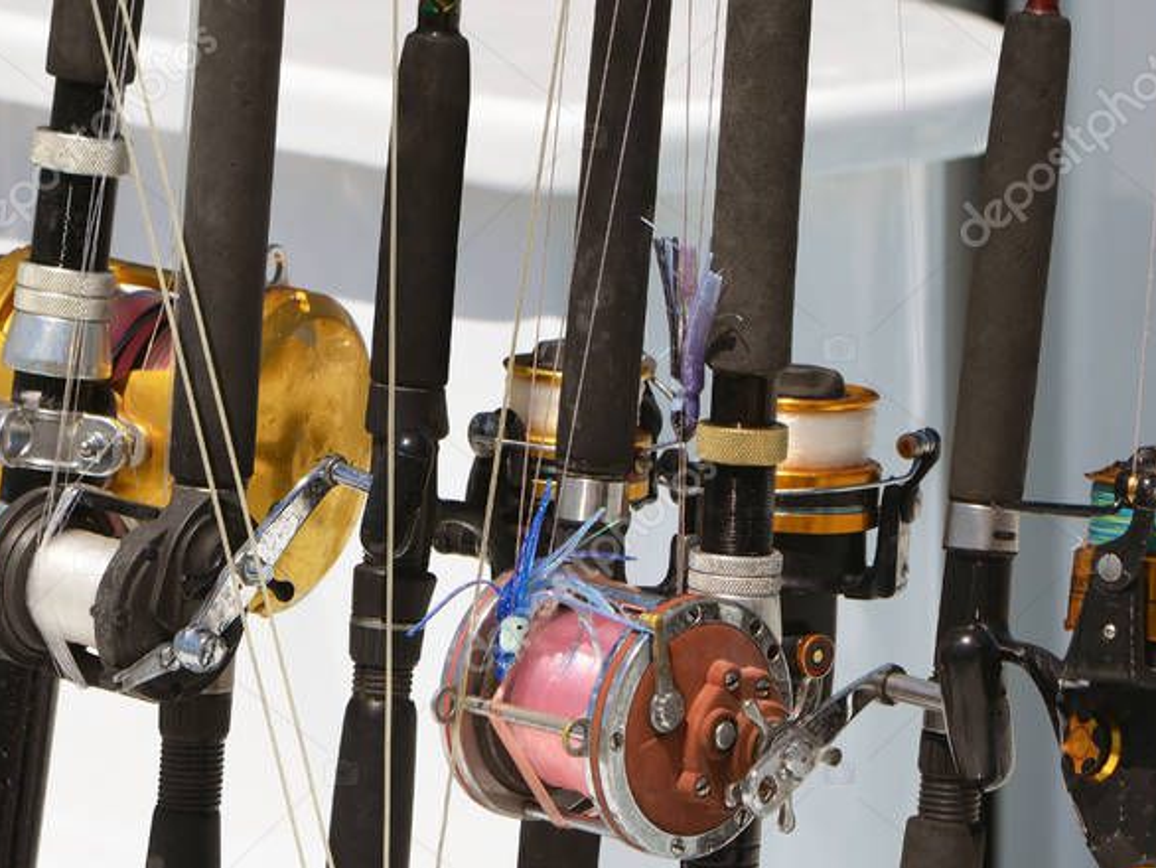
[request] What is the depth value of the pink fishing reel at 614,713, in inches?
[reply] Depth: 54.7 inches.
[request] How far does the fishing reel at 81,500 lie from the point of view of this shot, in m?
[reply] 1.517 metres or so.
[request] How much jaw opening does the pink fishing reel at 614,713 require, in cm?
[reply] Approximately 11.0 centimetres.
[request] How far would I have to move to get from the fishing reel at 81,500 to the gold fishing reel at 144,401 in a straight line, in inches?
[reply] Around 3.4 inches.
